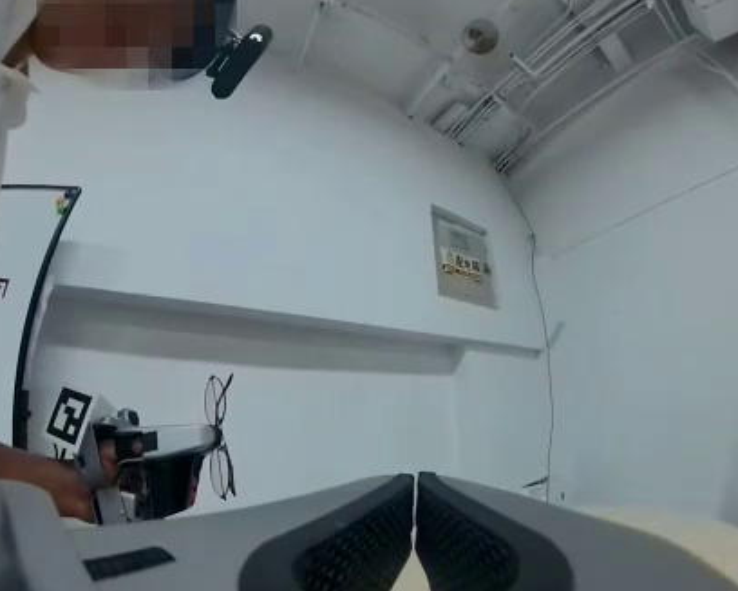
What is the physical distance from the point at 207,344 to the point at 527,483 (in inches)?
66.42

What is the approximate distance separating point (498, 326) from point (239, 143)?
1.531 m

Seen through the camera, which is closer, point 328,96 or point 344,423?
point 344,423

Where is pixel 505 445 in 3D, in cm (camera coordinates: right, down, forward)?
(70.1, 78.1, 116.9)

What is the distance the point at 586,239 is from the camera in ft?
4.737

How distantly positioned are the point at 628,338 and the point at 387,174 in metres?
1.624

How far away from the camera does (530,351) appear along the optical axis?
1515 mm

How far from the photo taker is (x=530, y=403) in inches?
53.11

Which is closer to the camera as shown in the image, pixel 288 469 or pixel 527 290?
pixel 288 469

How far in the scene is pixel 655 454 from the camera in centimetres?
76.8

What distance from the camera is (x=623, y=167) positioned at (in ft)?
4.121

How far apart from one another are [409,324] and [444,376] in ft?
1.260

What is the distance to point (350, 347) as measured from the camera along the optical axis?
114.0 centimetres

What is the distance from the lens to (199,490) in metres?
0.712

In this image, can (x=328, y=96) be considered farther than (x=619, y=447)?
Yes

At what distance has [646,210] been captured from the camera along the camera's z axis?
1.096 m

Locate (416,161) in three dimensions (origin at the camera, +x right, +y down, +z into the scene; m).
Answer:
(0.269, -0.829, 1.619)
